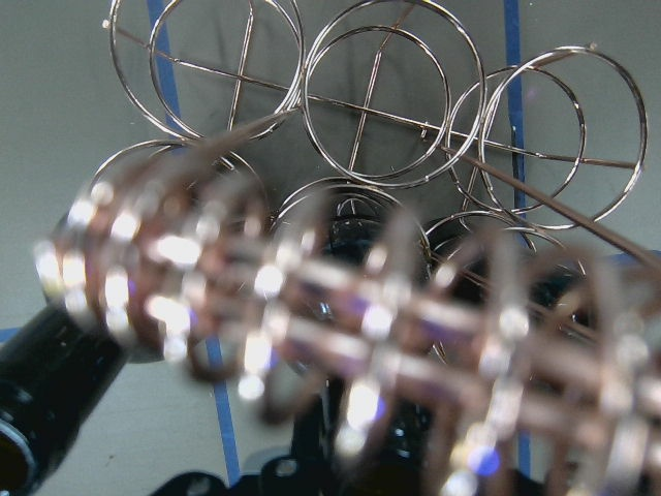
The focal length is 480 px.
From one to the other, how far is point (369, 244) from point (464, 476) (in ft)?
0.243

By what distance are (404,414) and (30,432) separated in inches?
3.01

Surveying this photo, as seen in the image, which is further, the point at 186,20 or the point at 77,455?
the point at 77,455

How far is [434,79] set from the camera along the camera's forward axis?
0.327m

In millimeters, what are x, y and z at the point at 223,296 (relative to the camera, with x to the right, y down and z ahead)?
(-21, 9, 87)

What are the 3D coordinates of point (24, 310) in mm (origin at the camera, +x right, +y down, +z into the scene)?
(-227, 48, 346)

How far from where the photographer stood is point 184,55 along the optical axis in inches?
12.47

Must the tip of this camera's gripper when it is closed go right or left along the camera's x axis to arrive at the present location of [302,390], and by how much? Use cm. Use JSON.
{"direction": "left", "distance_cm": 2.0}

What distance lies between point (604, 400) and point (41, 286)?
36.0 centimetres

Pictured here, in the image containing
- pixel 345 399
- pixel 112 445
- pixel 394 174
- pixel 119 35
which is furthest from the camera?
pixel 112 445

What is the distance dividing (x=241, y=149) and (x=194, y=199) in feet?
0.765

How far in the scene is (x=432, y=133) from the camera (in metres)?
0.333

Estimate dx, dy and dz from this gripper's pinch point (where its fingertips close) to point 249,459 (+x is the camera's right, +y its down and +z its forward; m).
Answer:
(-0.080, 0.111, 0.221)

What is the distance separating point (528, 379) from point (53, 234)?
1.114ft

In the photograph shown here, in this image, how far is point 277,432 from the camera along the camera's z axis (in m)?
0.376

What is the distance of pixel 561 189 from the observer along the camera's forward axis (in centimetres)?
33.7

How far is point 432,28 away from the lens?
32.0 cm

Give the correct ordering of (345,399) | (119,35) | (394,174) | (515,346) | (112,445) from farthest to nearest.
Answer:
(112,445)
(119,35)
(394,174)
(345,399)
(515,346)

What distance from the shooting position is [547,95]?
0.334 metres

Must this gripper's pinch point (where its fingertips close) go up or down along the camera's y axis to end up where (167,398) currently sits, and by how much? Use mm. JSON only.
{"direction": "down", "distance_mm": 58}

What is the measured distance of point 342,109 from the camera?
329 millimetres

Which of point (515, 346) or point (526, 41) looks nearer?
point (515, 346)

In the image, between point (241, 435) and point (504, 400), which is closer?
point (504, 400)

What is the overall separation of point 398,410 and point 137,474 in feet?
1.168

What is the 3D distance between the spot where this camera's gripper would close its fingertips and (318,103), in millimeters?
231

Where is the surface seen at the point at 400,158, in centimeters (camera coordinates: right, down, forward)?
(4.5, -6.1, 33.8)

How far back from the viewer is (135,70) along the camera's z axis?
1.039 feet
